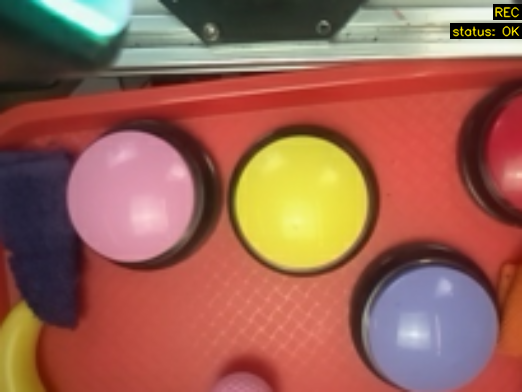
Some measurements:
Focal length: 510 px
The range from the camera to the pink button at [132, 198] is 27.5 centimetres.
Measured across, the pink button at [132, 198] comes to 7.2 centimetres.
